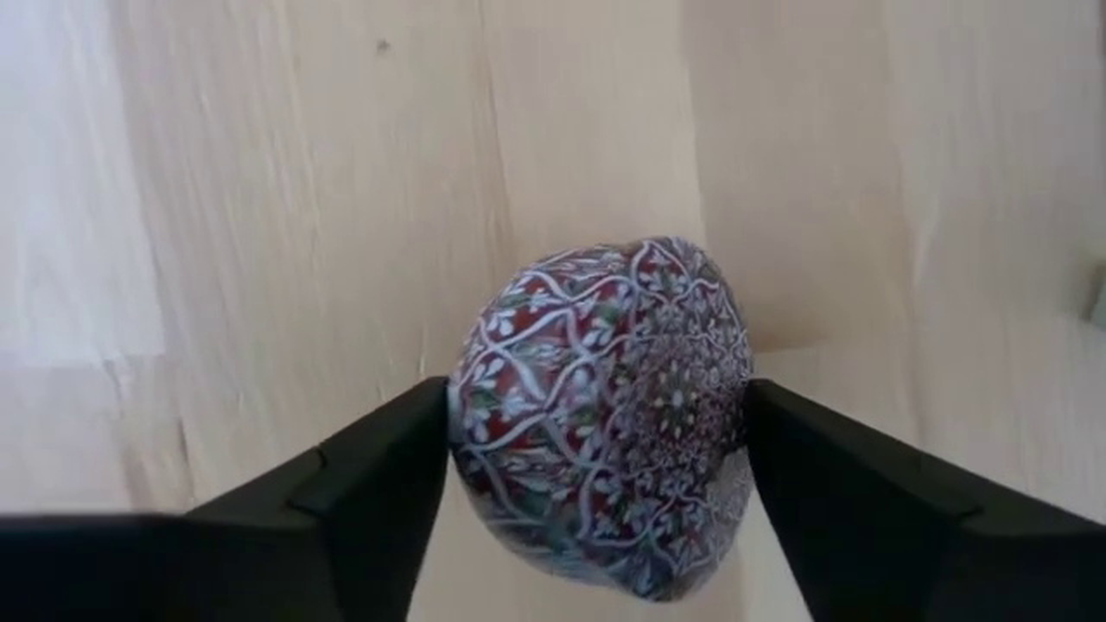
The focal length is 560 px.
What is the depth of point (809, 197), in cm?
13.1
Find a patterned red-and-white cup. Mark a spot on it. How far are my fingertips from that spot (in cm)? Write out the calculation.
Where the fingertips would meet: at (604, 403), depth ≈ 10.9 cm
Patterned red-and-white cup: at (605, 415), depth ≈ 8.4 cm
Forward = object depth - fingertip depth = 8.4 - 10.9 = -2.5 cm
Right of the fingertips ≈ -0.2 cm
Down from the fingertips ≈ -0.2 cm
Distance = √(forward² + right² + down²) = √((-2.5)² + (-0.2)² + (-0.2)²) = 2.5 cm
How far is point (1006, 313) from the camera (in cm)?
13.0
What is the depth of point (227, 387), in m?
0.143
